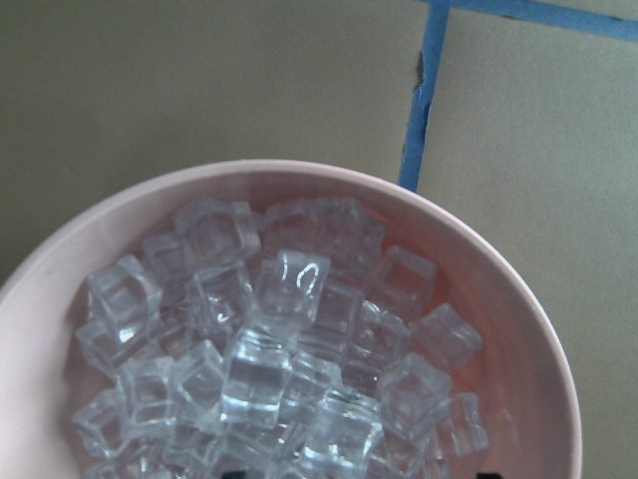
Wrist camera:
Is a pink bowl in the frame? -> yes
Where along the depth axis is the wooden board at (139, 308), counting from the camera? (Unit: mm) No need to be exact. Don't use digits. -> no wooden board in this image
